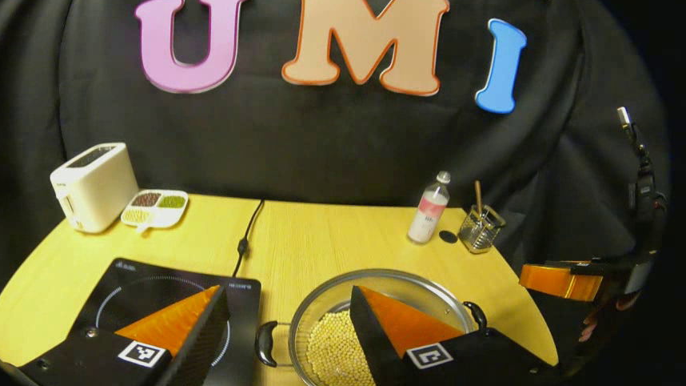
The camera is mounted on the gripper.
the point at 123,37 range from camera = 33.1 centimetres
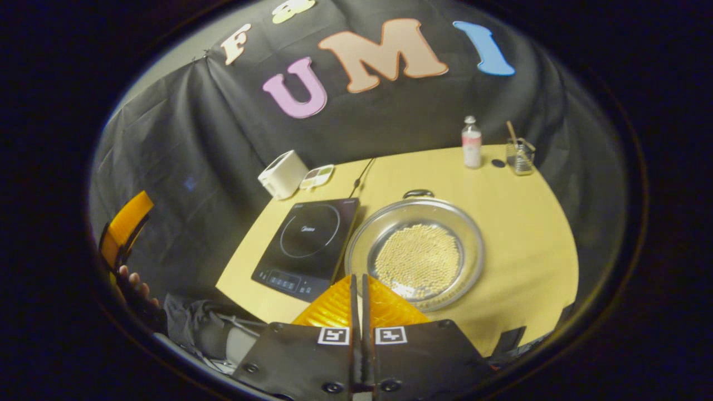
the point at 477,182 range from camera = 47.0 centimetres
